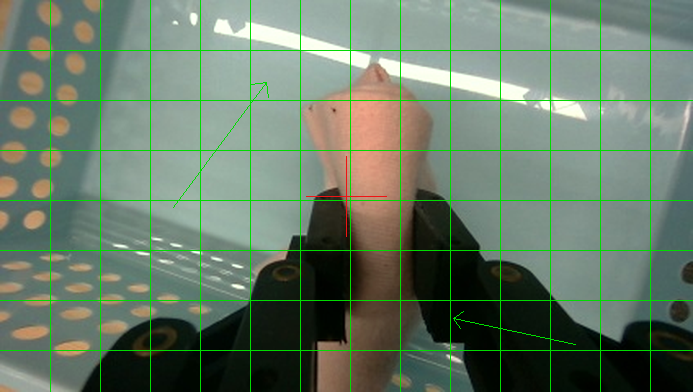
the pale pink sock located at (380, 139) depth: 8.8 cm
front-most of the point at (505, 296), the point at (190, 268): the point at (505, 296)
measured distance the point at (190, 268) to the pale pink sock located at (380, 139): 13.3 cm
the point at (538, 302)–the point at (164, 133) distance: 17.9 cm
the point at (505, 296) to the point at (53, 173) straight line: 19.7 cm
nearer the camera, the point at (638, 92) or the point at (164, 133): the point at (638, 92)
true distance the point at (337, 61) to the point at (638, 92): 13.2 cm
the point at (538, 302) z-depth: 6.1 cm
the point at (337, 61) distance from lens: 16.8 cm
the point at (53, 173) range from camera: 16.5 cm
